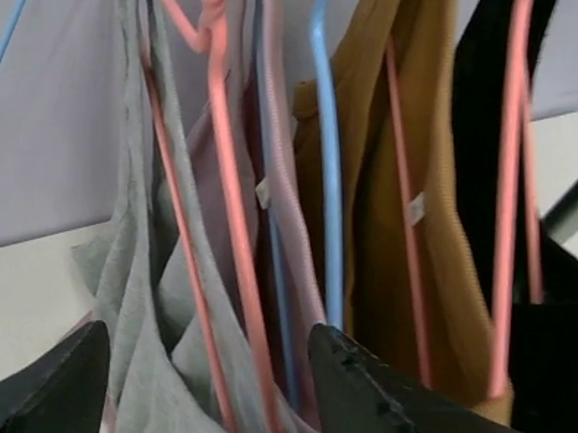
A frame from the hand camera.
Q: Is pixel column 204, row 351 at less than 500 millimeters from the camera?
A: yes
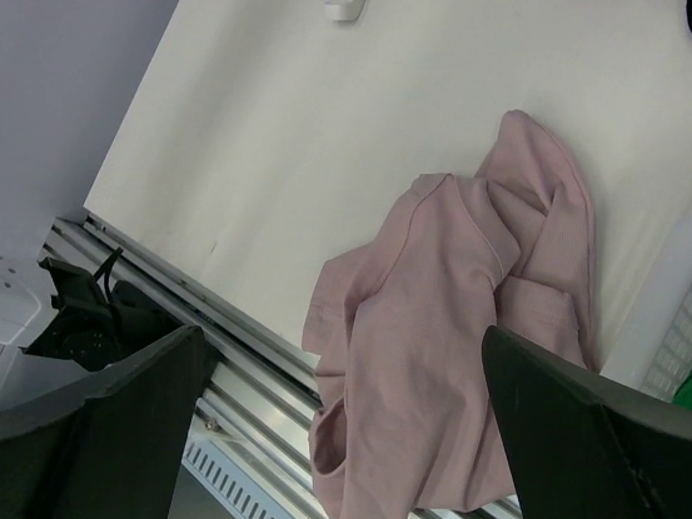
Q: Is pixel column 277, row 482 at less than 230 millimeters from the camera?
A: no
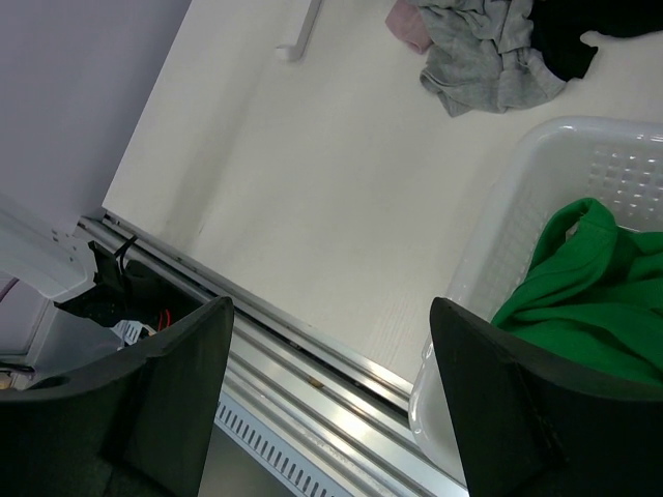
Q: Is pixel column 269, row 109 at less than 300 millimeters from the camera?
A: no
